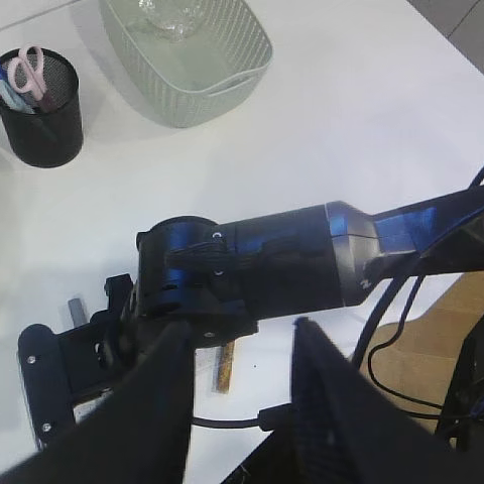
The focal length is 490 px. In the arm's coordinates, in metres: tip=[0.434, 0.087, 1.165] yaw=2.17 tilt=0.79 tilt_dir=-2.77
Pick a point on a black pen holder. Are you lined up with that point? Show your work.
Black pen holder: pixel (36, 115)
Going straight down, the gripper lands at: (148, 416)
Error right in the image ≈ -0.130 m
Error up in the image ≈ 0.264 m
Image right, in the arm's axes = (cos(yaw), sin(yaw)) = (cos(2.17), sin(2.17)) = (-0.564, 0.826)
Image up, in the arm's axes = (-sin(yaw), cos(yaw)) = (-0.826, -0.564)
Move = error right * image right + error up * image up = -0.130 * (-0.564, 0.826) + 0.264 * (-0.826, -0.564) = (-0.145, -0.256) m
Target = tip + move = (0.434, 0.087) + (-0.145, -0.256) = (0.289, -0.169) m
Distance to move = sqrt((-0.145)^2 + (-0.256)^2) = 0.294 m
Lined up (within 0.02 m)? 0.294 >= 0.02, so no
